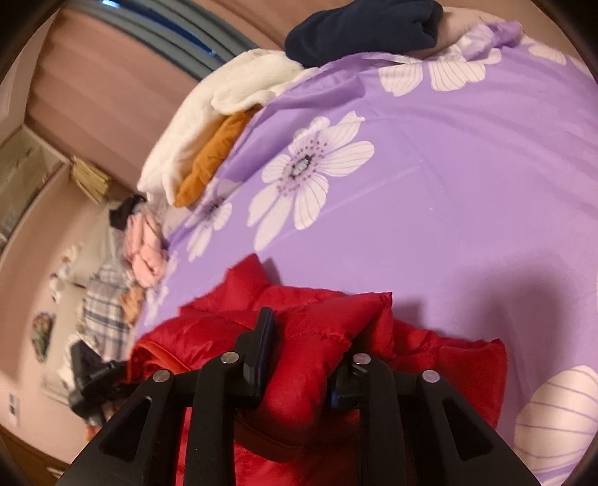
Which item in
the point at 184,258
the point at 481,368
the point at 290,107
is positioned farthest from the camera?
the point at 184,258

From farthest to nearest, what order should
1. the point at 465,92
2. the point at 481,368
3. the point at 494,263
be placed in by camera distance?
the point at 465,92 > the point at 494,263 > the point at 481,368

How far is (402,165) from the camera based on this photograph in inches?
7.42

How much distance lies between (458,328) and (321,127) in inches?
13.88

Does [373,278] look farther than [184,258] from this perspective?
No

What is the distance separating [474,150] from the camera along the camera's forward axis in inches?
5.34

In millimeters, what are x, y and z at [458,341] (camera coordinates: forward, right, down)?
(99, 87, 46)

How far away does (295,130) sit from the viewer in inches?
14.74

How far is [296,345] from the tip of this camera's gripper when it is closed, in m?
0.04

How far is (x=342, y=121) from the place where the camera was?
303mm

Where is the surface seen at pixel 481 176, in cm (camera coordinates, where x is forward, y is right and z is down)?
(12.6, 13.6, -6.1)

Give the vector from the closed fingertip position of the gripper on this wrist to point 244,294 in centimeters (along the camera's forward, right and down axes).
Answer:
(7.7, -5.2, -0.3)

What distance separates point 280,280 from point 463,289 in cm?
17.3

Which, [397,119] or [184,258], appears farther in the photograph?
[184,258]

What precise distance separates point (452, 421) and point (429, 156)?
0.20 metres

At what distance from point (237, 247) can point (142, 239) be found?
549mm

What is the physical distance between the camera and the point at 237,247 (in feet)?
1.16

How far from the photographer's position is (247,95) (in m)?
0.38

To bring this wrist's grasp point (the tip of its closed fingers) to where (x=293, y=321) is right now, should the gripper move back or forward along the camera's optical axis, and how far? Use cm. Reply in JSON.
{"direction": "back", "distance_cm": 2.4}

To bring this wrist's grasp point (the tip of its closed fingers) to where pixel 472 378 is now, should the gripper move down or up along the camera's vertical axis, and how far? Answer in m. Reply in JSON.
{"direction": "down", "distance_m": 0.019}

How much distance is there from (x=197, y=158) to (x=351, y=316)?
516mm

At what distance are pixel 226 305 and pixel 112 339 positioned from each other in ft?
3.08

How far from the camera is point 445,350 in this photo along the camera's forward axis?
0.09m

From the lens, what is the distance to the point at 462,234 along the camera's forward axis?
4.94 inches

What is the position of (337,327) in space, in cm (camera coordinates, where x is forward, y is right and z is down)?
(9.2, 1.6, 2.9)

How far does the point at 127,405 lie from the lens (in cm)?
4.7

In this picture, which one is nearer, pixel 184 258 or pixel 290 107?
pixel 290 107
